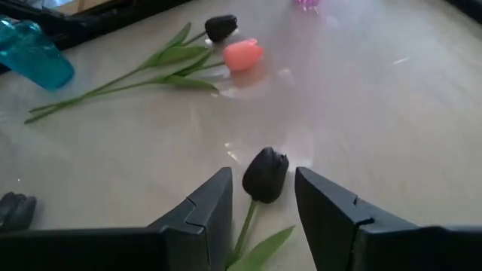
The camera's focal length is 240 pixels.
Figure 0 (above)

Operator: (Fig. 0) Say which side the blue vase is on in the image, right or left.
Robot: Left
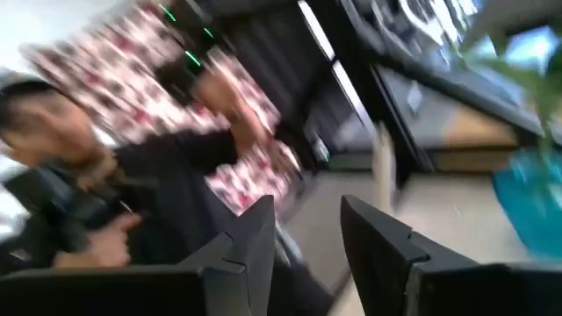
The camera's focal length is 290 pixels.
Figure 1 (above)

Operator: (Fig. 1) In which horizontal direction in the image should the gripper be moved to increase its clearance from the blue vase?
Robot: Left
